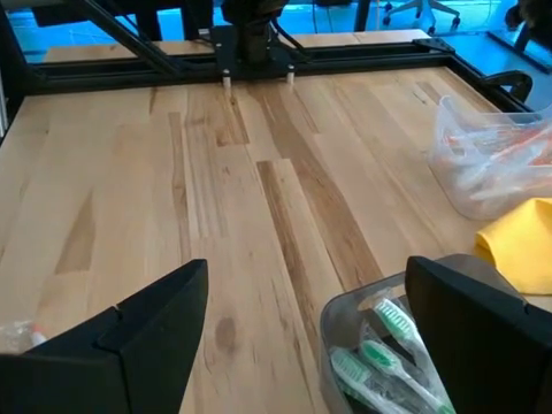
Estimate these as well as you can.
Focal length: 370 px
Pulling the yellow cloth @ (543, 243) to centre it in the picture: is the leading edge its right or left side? Left.
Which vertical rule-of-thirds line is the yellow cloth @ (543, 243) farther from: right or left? Left.
